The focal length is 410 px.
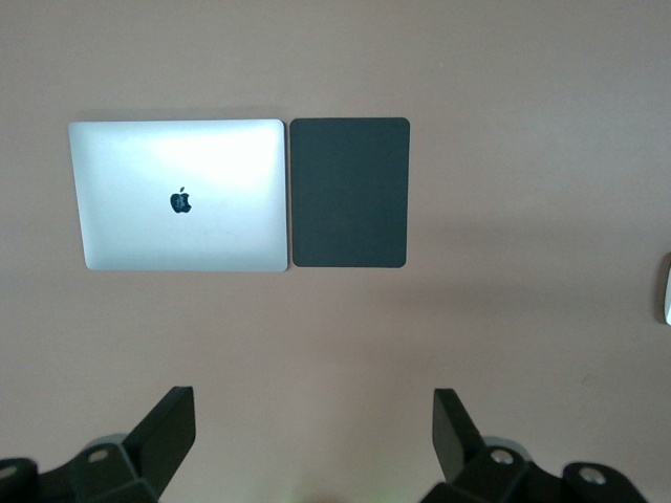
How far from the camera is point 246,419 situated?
0.648m

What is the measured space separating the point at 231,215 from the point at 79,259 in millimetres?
247

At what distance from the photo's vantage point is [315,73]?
0.542m

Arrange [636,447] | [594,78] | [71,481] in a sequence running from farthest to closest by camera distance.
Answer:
[636,447], [594,78], [71,481]

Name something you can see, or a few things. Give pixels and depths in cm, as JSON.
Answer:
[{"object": "silver laptop", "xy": [180, 196], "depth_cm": 57.7}]

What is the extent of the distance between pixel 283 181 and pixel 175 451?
0.461 m

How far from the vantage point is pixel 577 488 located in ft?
0.301

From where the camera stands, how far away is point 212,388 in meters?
0.640

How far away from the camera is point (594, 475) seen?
9.4 centimetres

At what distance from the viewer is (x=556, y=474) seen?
0.648m

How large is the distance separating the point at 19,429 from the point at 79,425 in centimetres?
10.2

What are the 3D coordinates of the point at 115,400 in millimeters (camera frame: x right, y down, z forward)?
(-360, 234, 651)

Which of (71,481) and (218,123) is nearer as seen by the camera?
(71,481)

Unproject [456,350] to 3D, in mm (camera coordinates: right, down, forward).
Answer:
(178, 143, 613)

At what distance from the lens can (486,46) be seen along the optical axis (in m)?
0.528

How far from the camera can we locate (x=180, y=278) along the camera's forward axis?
606mm

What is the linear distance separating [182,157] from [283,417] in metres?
0.424

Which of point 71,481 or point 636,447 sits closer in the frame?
point 71,481
